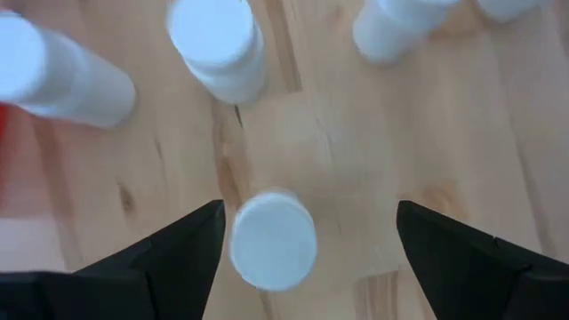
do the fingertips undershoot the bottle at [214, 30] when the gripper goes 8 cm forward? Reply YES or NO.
NO
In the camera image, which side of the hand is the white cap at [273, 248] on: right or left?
left
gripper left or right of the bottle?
right
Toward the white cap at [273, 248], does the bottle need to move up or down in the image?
down
